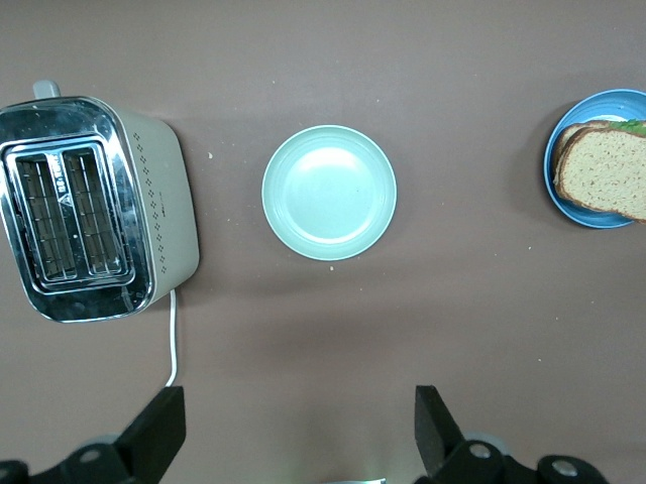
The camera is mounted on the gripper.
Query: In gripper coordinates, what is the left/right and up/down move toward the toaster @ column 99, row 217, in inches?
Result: Left by 9.7 in / up by 2.8 in
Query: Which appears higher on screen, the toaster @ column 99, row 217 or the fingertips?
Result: The toaster @ column 99, row 217
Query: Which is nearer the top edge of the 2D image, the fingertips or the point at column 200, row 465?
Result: The fingertips
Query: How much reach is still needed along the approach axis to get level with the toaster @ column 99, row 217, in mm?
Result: ~282 mm
